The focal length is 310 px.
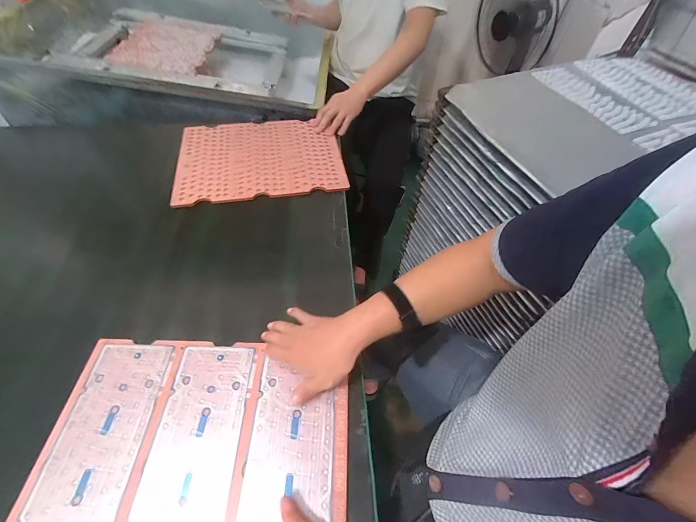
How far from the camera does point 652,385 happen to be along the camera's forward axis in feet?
0.630

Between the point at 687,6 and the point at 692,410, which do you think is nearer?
the point at 692,410

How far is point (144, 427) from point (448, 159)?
0.762 metres

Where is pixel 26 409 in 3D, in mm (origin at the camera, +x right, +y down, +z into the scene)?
(-554, 256, 537)

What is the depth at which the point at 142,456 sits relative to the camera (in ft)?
1.292

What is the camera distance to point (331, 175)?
2.362ft

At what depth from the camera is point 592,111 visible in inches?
24.84

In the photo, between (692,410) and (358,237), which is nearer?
(692,410)

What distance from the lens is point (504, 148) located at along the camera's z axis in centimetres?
59.6

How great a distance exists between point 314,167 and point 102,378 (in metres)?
0.553

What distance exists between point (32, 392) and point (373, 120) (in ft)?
3.671

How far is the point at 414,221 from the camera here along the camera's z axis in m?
0.995

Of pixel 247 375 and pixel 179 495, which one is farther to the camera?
pixel 247 375

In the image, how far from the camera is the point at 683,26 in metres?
0.674

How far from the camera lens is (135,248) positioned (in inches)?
43.59

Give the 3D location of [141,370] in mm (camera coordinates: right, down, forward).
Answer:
(-301, 159, 455)

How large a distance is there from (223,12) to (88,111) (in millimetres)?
738

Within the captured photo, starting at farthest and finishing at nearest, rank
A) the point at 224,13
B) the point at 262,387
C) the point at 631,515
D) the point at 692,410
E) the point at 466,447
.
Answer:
1. the point at 224,13
2. the point at 262,387
3. the point at 466,447
4. the point at 631,515
5. the point at 692,410

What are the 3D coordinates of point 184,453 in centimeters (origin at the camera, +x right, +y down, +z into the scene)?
(-20.7, 24.5, 39.6)

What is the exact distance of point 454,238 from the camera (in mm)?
840

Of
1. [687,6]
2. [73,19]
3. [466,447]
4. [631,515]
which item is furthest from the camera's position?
[73,19]

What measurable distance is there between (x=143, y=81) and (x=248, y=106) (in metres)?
0.270

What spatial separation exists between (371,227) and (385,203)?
0.106 m
